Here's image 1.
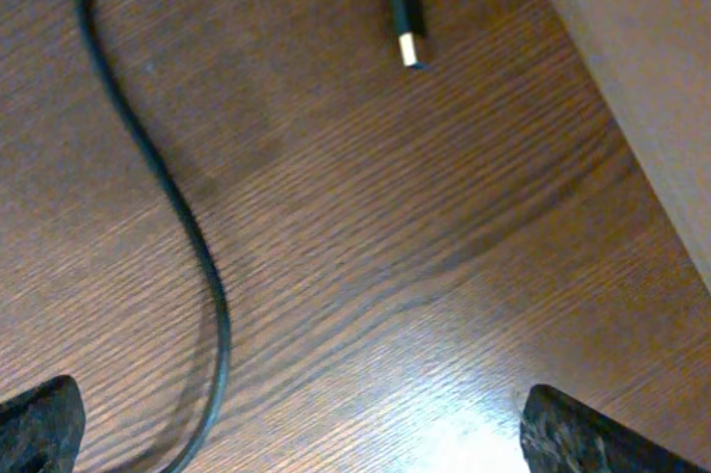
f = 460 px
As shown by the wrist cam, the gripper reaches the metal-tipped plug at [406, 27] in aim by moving up.
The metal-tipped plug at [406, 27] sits 175 millimeters from the camera.
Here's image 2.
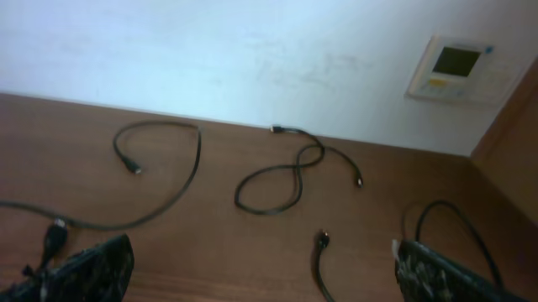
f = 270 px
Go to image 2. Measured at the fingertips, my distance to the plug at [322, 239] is 329 millimeters.
